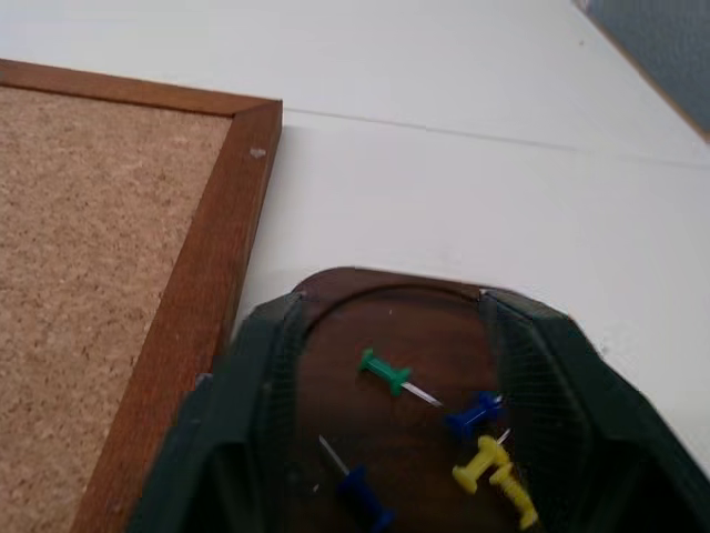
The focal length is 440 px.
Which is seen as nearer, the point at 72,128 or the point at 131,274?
the point at 131,274

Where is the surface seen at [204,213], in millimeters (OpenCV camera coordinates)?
(-49, -18, 150)

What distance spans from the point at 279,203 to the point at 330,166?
33 millimetres

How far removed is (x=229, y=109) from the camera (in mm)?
195

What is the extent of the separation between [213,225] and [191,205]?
0.02 metres

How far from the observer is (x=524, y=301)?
8.8 cm

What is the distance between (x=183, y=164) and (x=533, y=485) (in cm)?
15.8

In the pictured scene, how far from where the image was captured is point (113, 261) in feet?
0.45

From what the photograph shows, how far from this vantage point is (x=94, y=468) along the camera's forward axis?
0.10 metres

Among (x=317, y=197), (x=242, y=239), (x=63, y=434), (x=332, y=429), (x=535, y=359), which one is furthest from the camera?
(x=317, y=197)

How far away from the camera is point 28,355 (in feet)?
0.37

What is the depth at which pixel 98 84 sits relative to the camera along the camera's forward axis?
0.637 feet

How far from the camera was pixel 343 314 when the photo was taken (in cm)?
14.3

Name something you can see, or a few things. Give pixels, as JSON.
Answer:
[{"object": "tray", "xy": [388, 321]}]

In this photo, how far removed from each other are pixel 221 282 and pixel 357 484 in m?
0.07

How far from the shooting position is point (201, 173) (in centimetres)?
17.0

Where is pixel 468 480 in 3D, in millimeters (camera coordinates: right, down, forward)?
(33, 59, 119)

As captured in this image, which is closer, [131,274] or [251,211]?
[131,274]
